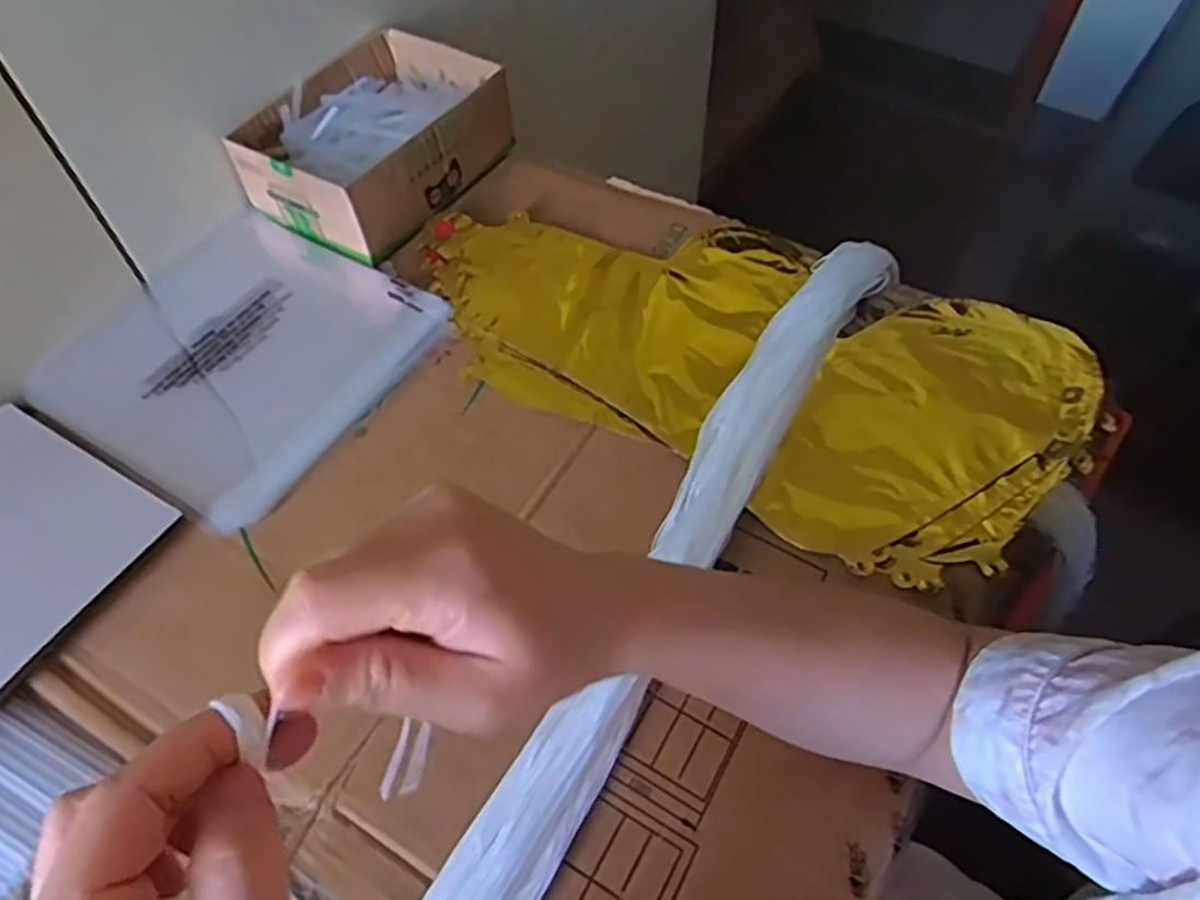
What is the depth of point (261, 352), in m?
0.548
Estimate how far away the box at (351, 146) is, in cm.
63.2
